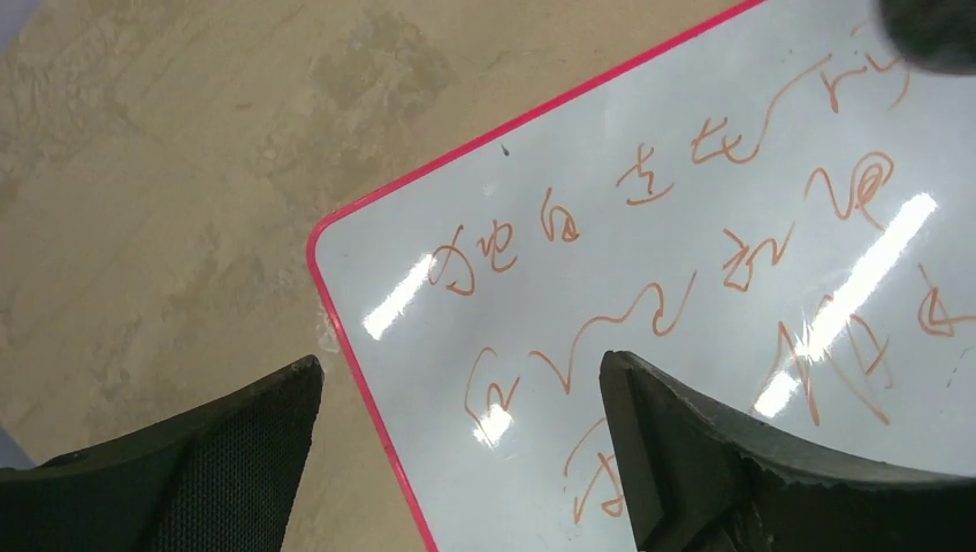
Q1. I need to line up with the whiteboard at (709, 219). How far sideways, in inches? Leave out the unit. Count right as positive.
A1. +5.1

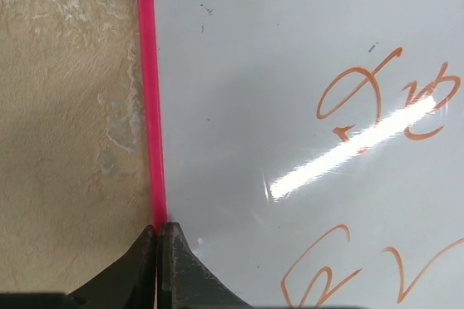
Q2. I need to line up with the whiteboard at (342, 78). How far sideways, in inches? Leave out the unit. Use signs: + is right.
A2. +2.8

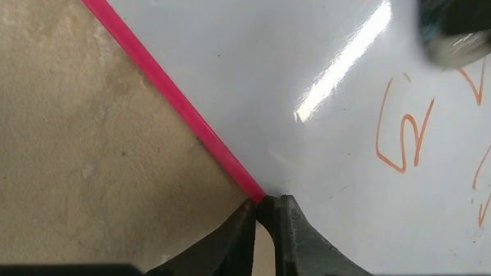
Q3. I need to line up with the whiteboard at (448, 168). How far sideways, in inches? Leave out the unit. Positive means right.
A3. +3.6

